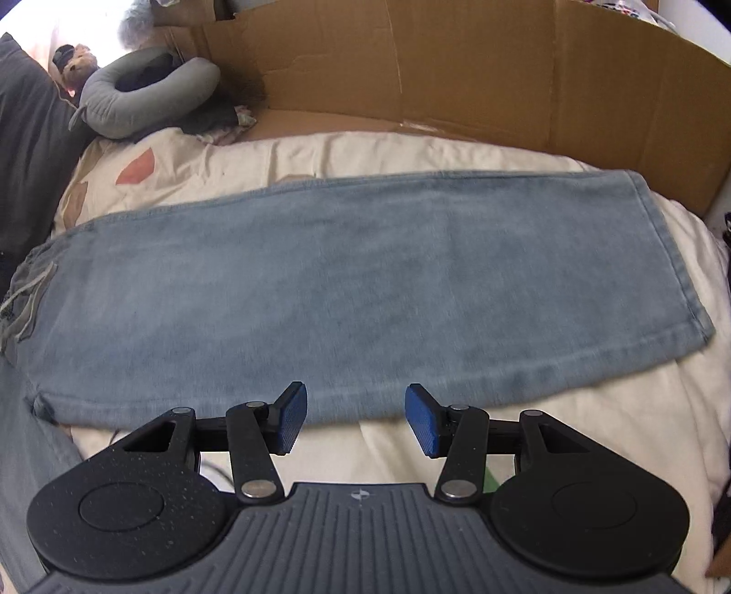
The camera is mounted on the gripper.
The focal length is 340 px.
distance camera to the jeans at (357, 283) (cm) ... 26.0
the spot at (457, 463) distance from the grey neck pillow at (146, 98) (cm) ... 62.3
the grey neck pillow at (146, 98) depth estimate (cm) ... 38.7
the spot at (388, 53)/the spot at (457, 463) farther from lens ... spot at (388, 53)
